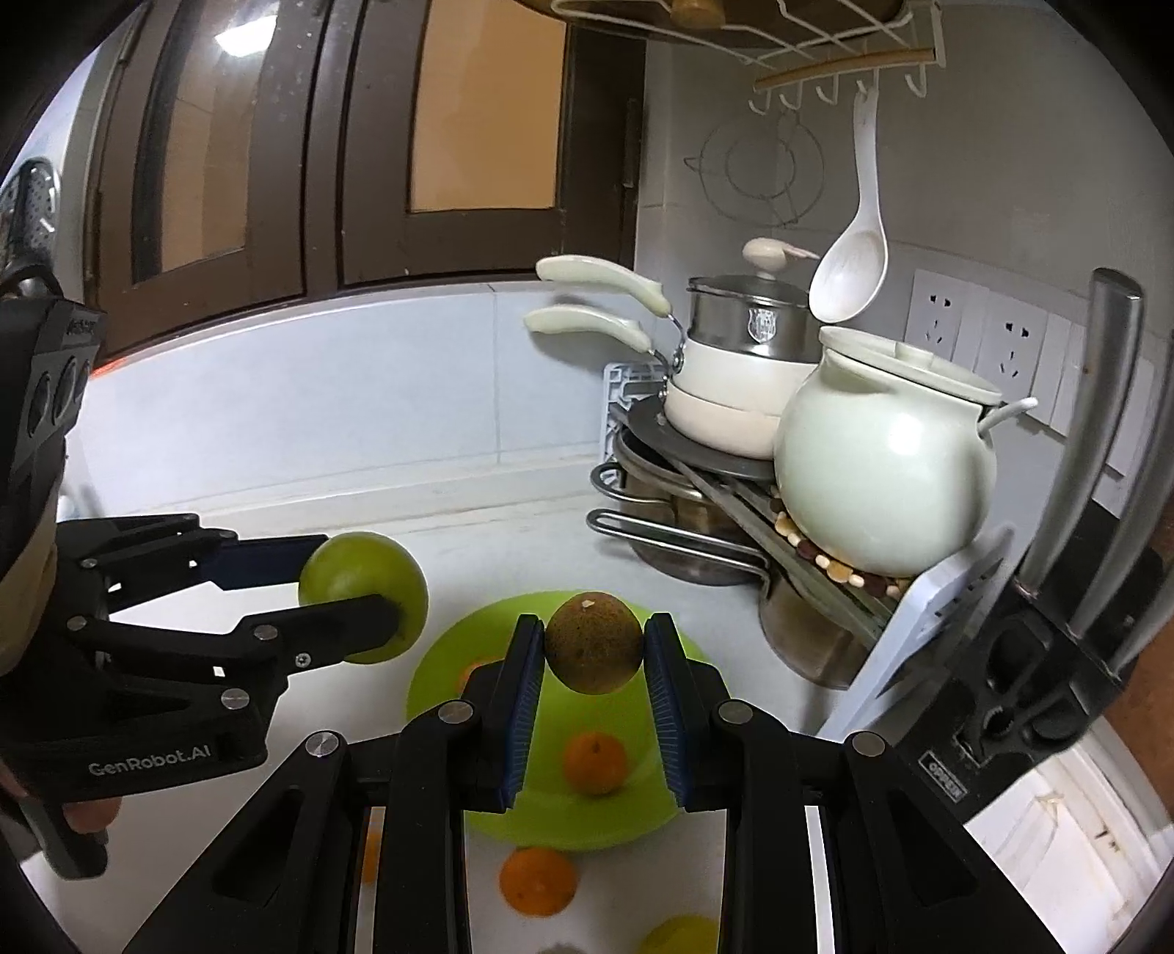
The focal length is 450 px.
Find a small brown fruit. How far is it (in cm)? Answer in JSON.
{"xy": [593, 634], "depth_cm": 11.2}
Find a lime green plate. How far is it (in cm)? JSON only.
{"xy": [548, 816], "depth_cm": 22.3}
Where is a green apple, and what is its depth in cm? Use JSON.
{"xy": [352, 564], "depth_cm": 13.4}
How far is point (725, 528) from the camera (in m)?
0.389
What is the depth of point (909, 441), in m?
0.189
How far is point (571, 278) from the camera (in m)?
0.383
